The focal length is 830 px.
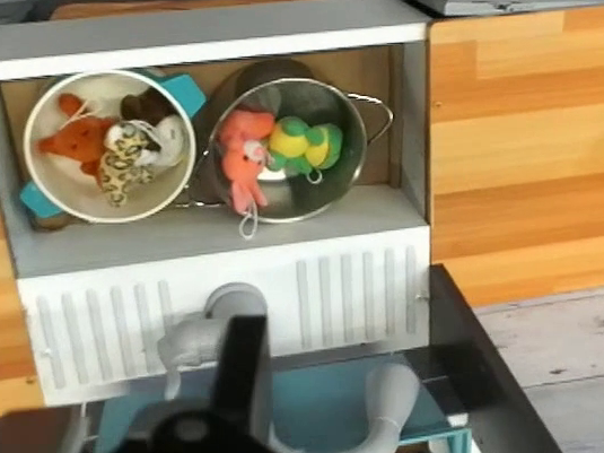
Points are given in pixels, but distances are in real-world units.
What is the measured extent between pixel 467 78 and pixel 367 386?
24.4cm

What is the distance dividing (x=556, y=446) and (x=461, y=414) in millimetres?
123

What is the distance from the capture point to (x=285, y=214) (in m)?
0.70

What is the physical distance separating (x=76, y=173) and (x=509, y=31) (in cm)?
35.8

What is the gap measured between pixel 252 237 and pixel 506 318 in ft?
0.75

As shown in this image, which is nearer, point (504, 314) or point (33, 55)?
point (33, 55)

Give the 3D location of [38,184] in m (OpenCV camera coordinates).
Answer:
(-0.197, -0.031, 0.641)

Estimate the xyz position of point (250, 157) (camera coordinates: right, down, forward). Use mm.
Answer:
(-41, -56, 679)

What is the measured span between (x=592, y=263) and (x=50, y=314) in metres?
0.45

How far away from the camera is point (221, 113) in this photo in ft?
2.25

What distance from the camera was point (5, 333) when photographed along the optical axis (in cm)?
65.2

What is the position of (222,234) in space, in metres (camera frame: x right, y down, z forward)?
(-0.064, 0.007, 0.685)

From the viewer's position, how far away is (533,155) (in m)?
0.66

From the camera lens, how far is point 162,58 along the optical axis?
0.61m

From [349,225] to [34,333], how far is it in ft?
0.86

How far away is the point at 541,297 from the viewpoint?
2.369 ft

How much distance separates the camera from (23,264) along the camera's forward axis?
652 millimetres

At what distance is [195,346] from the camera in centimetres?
64.1

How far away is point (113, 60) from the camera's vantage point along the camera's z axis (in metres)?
0.61
